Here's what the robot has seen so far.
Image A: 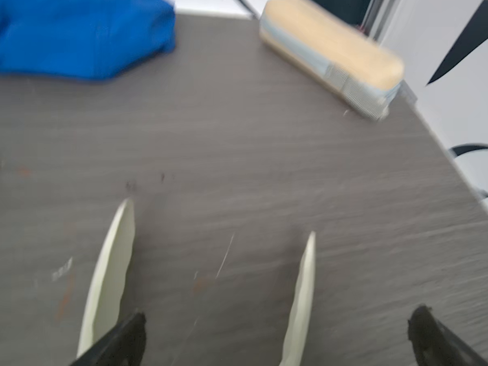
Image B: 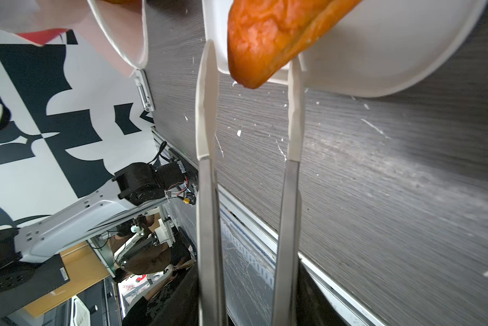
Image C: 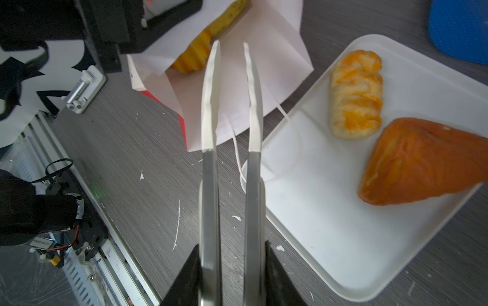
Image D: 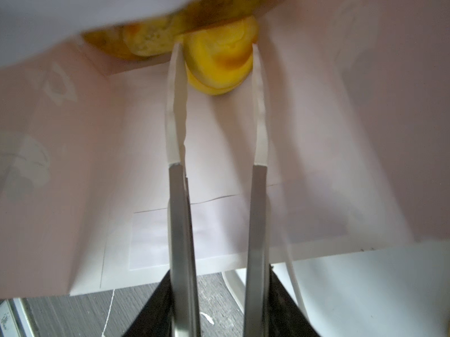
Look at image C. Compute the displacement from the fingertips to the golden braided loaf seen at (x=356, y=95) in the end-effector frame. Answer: I'd say 16.3 cm right, 5.2 cm up and 16.8 cm forward.
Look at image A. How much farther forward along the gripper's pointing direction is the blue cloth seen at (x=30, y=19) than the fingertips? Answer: I'd say 18.5 cm.
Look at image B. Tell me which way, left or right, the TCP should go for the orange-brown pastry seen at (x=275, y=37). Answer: From what I can see, right.
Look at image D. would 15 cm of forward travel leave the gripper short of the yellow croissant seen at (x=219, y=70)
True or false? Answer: false
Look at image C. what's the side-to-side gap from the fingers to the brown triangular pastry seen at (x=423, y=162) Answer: Probably 21.1 cm right.
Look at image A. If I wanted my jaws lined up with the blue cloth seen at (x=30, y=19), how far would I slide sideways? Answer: 19.7 cm left, roughly.
